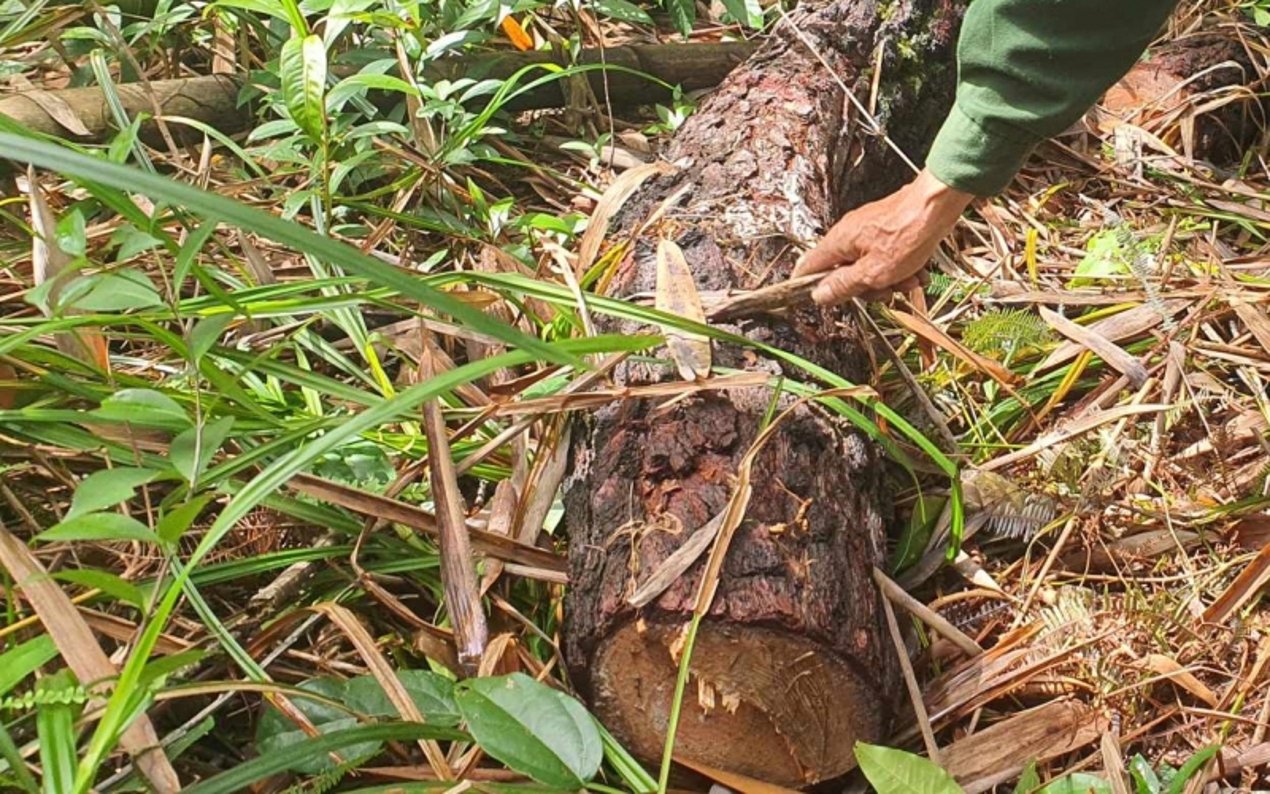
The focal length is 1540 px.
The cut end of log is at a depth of 111.4 cm.
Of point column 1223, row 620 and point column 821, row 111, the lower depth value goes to point column 1223, row 620.
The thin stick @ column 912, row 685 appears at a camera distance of 119.6 cm.
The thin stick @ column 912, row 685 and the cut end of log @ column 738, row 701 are 16.2 cm apart.
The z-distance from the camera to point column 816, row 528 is 115.9 cm.
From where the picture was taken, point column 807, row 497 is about 116.5 cm away.
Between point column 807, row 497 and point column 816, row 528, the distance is 2.4 cm.
